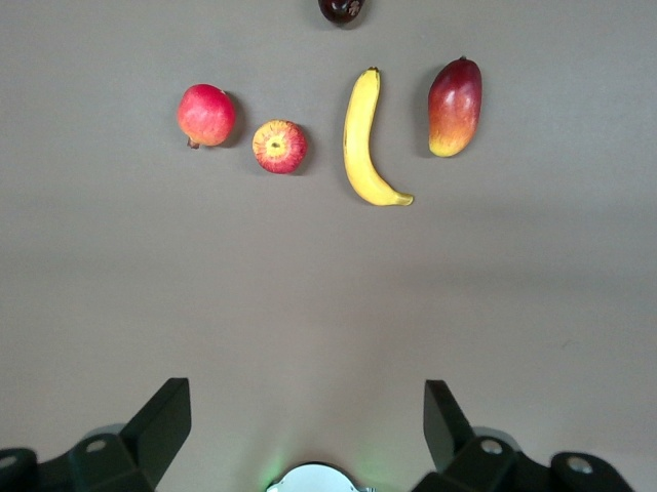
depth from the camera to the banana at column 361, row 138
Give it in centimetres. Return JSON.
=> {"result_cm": 54.1}
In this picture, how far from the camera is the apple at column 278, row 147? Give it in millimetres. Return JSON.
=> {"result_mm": 526}
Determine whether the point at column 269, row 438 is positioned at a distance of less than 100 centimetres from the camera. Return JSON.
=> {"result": true}
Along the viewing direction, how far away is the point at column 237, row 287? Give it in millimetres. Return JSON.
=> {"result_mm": 647}
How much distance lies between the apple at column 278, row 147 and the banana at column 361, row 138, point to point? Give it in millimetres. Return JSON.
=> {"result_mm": 113}
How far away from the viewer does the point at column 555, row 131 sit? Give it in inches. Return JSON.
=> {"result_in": 21.6}
